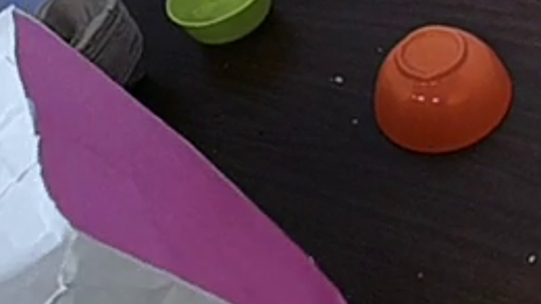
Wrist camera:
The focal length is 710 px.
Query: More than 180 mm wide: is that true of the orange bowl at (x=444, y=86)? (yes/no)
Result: No
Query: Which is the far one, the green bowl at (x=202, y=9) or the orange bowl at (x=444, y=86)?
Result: I think the green bowl.
